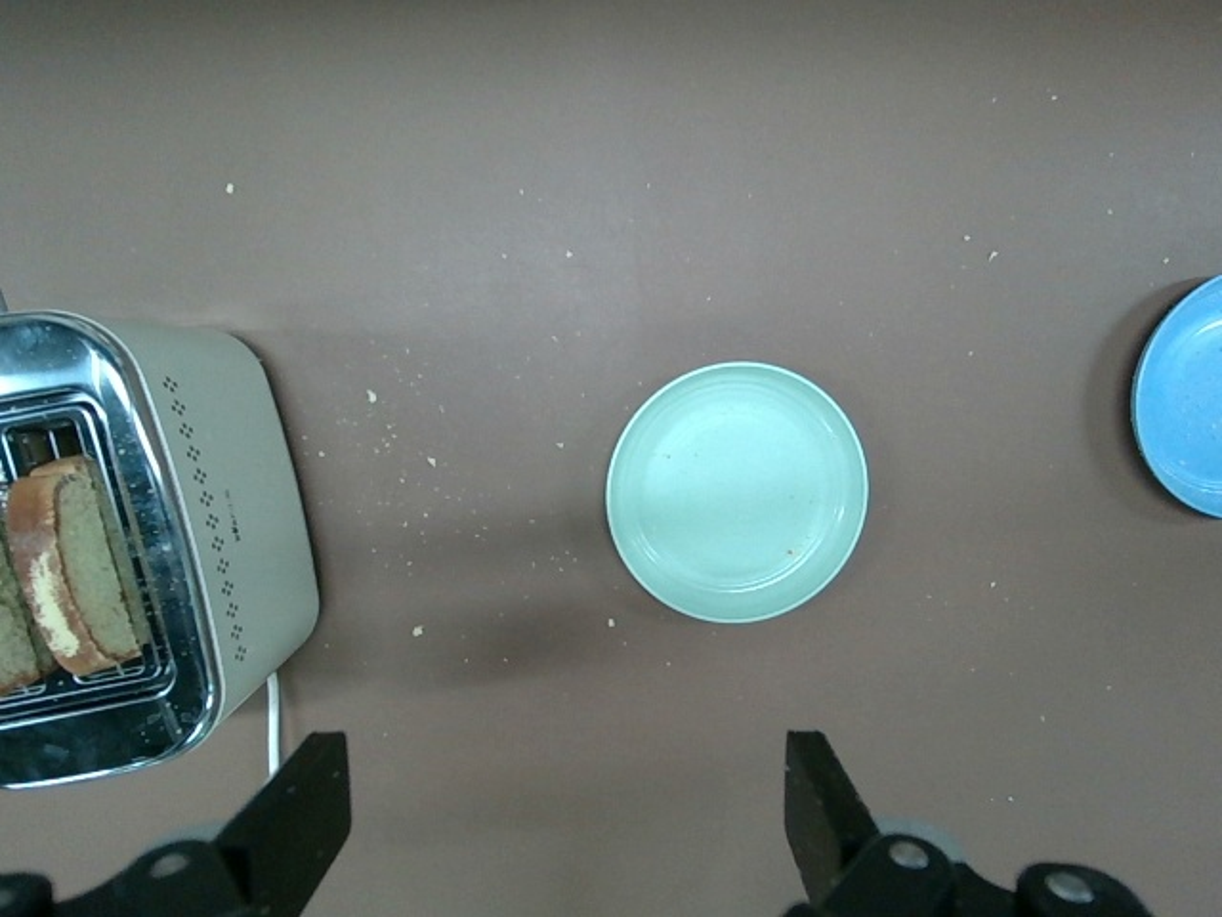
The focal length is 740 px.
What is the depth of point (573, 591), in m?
0.581
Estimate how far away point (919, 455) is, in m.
0.582
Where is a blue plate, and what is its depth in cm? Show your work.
Position in the image: (1177, 386)
Edge pixels: (1177, 304), (1177, 497)
Size in pixels = 497 - 304 = 193 px
Actual size ~ 14.9 cm
Depth = focal length * actual size / size in pixels = 740 * 14.9 / 193 = 57.1 cm
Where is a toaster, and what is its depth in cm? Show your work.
Position in the image: (167, 405)
Edge pixels: (159, 325), (159, 761)
Size in pixels = 761 - 325 = 436 px
Actual size ~ 24.3 cm
Depth = focal length * actual size / size in pixels = 740 * 24.3 / 436 = 41.2 cm
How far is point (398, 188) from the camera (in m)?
0.534
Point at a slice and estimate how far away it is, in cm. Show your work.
Position in the image: (69, 577)
Edge pixels: (38, 469), (107, 667)
Size in pixels = sqrt((107 - 38)**2 + (667 - 469)**2) = 210 px
Actual size ~ 9.9 cm
Depth = focal length * actual size / size in pixels = 740 * 9.9 / 210 = 34.9 cm
